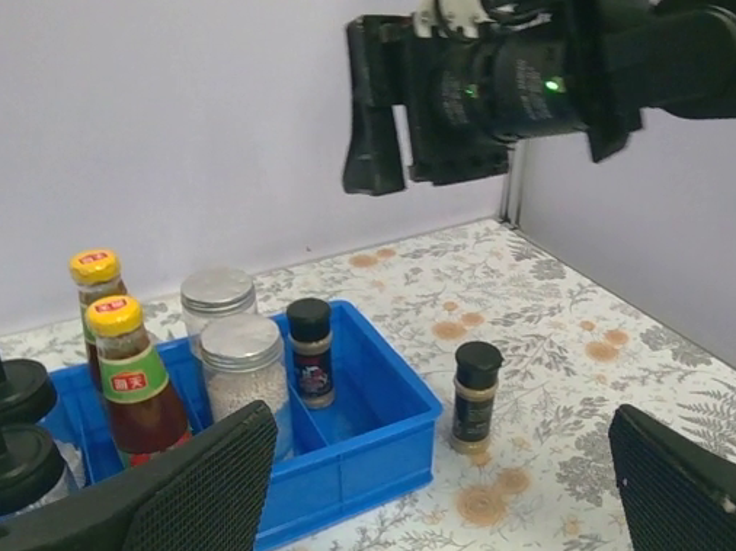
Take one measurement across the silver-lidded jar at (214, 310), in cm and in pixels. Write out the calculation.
Real size ≈ 5.8 cm
Opposite edges: (183, 318), (255, 300)
Size in the image = sqrt((255 - 183)^2 + (318 - 300)^2) = 74 px
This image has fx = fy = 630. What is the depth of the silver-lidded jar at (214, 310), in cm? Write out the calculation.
Distance = focal length * real size / size in the image = 630 * 5.8 / 74 = 49.4 cm
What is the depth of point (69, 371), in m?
0.52
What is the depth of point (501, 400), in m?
0.66
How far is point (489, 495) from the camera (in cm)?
54.8
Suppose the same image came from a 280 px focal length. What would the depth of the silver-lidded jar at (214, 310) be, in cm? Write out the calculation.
Distance = focal length * real size / size in the image = 280 * 5.8 / 74 = 21.9 cm
